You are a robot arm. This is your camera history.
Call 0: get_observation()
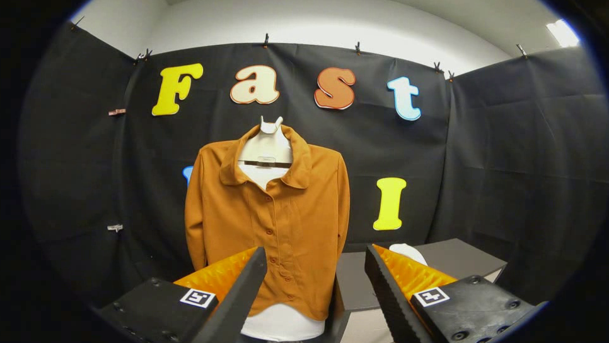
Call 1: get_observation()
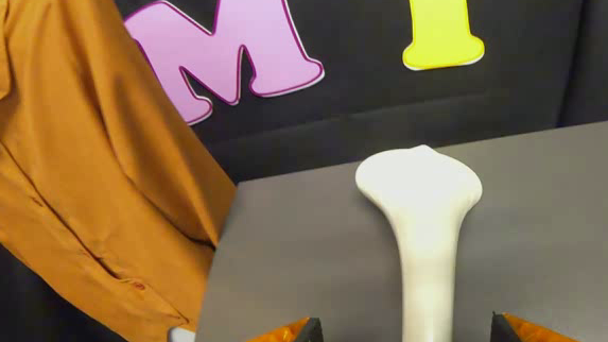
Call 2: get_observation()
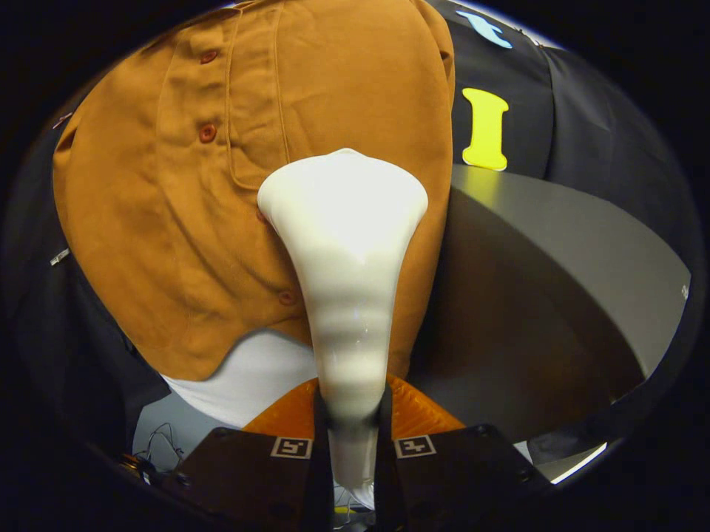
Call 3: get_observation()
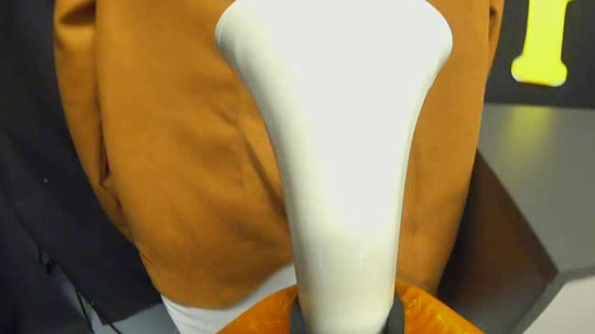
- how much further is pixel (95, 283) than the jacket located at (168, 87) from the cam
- 815mm
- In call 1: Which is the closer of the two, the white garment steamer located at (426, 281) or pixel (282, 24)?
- The white garment steamer located at (426, 281)
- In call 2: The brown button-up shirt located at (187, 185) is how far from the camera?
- 139mm
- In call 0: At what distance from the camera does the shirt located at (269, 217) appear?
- 501mm
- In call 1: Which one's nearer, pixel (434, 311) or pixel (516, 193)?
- Pixel (434, 311)
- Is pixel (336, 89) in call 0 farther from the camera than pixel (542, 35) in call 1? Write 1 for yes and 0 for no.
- 1
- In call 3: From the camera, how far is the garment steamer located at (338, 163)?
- 107mm
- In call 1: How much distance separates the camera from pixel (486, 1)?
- 524mm
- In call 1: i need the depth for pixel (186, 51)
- 642mm
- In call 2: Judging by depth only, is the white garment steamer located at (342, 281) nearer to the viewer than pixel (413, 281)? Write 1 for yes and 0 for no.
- 1
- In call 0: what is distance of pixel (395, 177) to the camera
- 968mm
